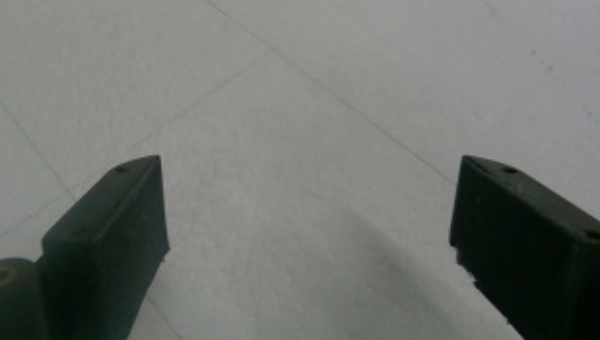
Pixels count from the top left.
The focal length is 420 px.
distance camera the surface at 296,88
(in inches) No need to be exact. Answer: 6
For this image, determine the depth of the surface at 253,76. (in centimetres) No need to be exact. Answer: 16
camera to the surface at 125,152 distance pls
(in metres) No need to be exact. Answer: 0.14
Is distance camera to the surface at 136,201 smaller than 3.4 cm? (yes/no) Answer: no
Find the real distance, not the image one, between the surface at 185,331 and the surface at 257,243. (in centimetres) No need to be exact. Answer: 3
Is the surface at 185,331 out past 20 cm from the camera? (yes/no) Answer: no
